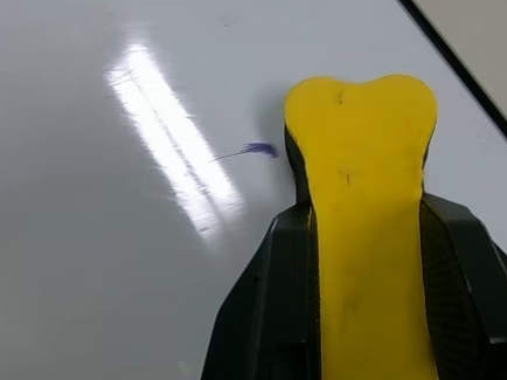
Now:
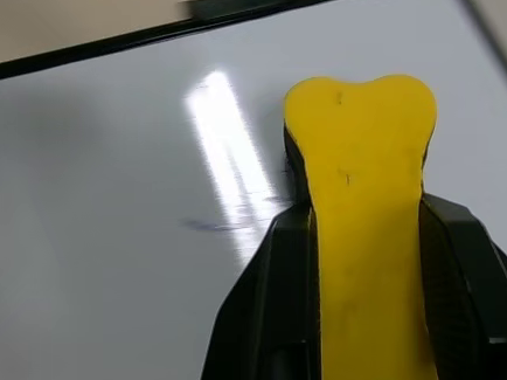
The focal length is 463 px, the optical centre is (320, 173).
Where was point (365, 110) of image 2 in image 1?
moved
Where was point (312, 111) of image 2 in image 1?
moved
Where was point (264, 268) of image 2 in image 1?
on the gripper
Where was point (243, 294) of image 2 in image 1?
on the gripper
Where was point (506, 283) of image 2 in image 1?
on the gripper
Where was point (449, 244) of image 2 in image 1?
on the gripper
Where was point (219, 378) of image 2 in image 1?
on the gripper
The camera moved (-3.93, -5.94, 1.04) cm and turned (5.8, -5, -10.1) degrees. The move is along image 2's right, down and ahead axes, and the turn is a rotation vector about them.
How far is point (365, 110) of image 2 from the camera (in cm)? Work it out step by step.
Same point in image 1: it moved, so can't triangulate
Depth ≈ 10.3 cm
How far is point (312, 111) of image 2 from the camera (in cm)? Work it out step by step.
Same point in image 1: it moved, so can't triangulate
Depth ≈ 10.2 cm
